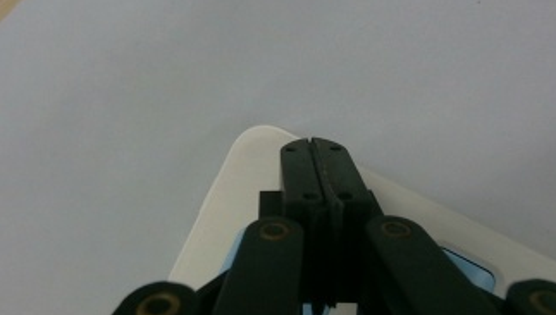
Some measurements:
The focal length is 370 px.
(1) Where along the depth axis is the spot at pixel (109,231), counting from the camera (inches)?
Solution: Around 6.3 inches.
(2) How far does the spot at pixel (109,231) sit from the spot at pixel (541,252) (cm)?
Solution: About 16.3 centimeters, straight-line.
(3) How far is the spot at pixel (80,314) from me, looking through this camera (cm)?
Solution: The camera is 16.2 centimeters from the spot at pixel (80,314).
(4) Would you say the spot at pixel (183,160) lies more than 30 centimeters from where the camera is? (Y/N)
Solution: N
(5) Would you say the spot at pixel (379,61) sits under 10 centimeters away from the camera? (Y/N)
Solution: N
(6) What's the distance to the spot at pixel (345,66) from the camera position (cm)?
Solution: It's about 14.0 centimeters away.
